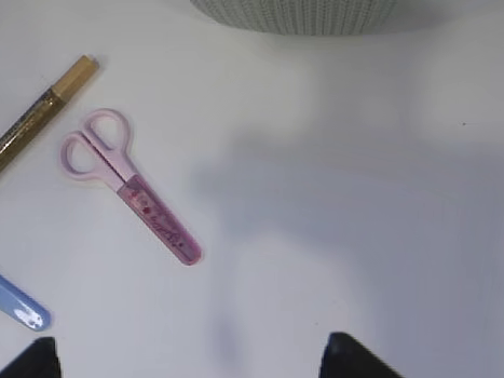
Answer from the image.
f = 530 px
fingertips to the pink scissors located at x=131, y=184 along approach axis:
231 mm
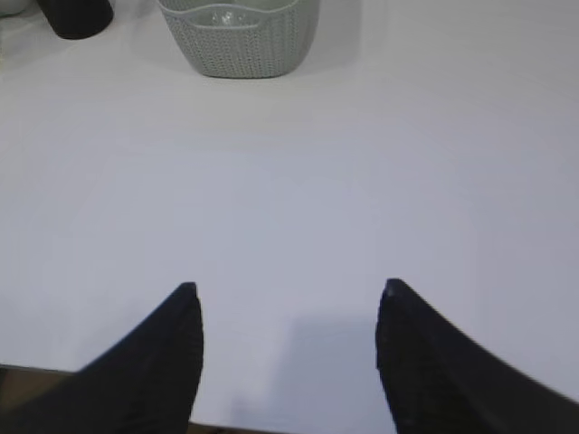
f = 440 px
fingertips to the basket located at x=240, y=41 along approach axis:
374 mm
